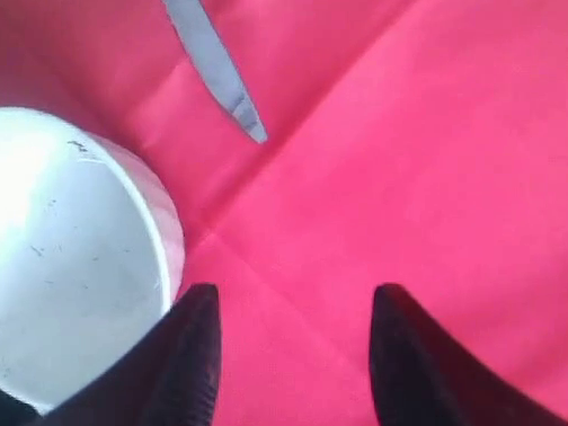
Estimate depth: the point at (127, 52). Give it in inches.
Roughly 9.7 in.
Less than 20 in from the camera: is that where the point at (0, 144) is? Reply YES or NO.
YES.
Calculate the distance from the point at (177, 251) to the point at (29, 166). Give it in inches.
Roughly 3.6 in.
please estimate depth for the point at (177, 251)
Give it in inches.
Roughly 9.0 in.
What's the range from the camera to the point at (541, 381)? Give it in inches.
Roughly 8.7 in.
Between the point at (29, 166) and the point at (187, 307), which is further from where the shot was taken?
The point at (29, 166).
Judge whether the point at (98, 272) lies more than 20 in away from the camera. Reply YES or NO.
NO.
